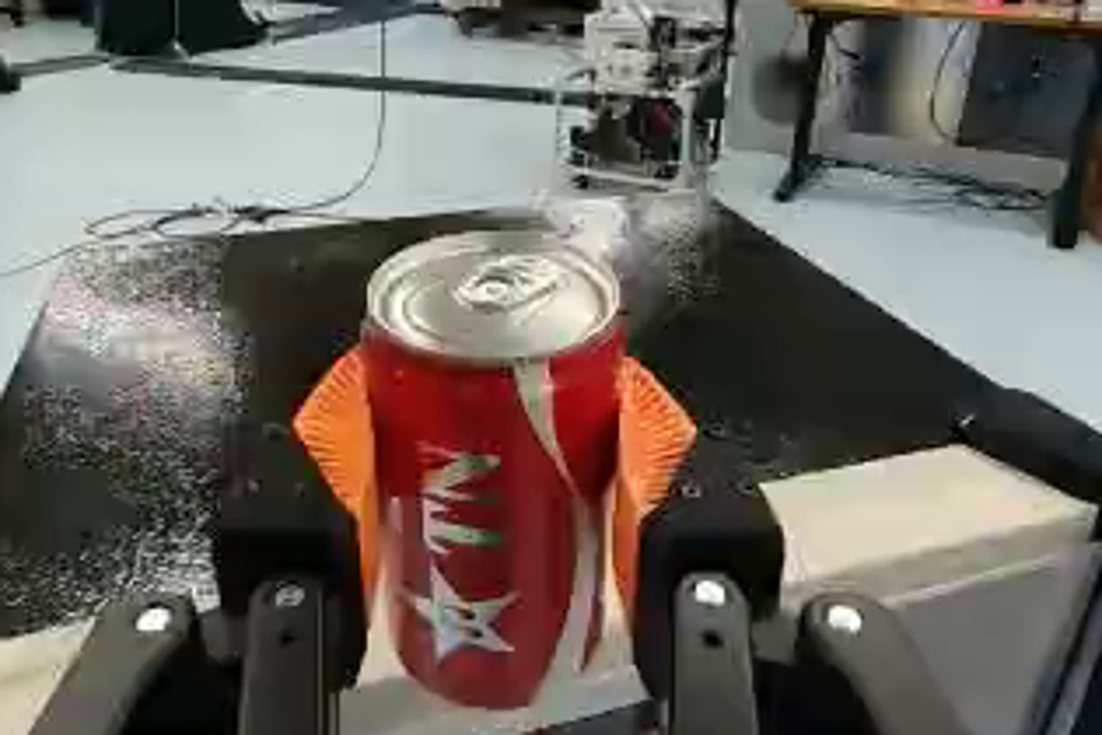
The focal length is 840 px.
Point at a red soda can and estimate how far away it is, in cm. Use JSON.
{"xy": [491, 330], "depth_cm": 17.0}
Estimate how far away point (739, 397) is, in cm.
40.6
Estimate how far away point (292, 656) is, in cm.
11.8
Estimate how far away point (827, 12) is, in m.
2.96
